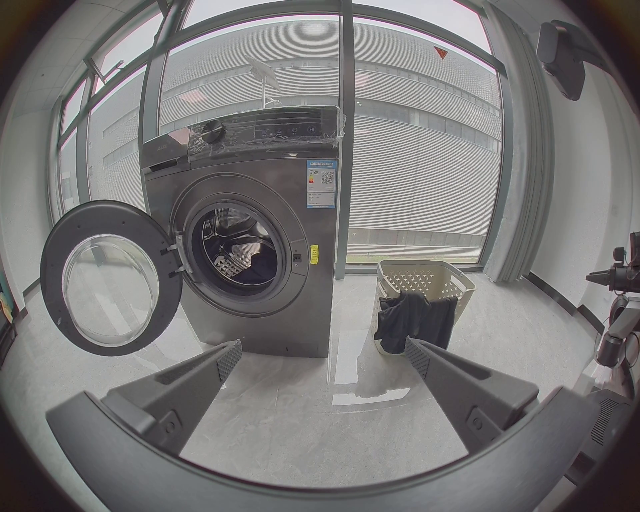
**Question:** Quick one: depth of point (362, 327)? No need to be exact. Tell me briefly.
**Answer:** Roughly 81 cm.

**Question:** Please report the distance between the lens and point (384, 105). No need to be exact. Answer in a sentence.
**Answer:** Its depth is about 87 cm.

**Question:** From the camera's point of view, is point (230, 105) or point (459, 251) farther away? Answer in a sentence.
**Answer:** I think point (459, 251).

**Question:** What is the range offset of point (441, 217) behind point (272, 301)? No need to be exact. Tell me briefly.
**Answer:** Around 67 cm deeper.

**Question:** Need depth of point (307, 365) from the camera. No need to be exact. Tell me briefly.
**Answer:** Close to 62 cm.

